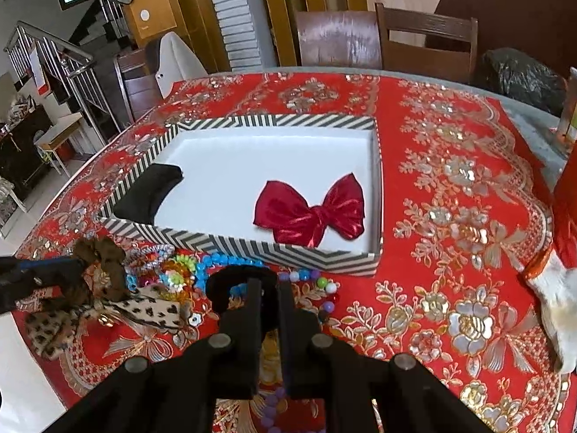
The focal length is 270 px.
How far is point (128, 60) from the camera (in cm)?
100.2
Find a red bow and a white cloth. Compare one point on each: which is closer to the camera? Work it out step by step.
Red bow: pixel (281, 210), depth ≈ 25.1 cm
White cloth: pixel (179, 64), depth ≈ 93.6 cm
Comparison: 25.1 < 93.6
Closer to the camera: red bow
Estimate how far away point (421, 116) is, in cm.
38.1
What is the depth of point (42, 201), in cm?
210.6
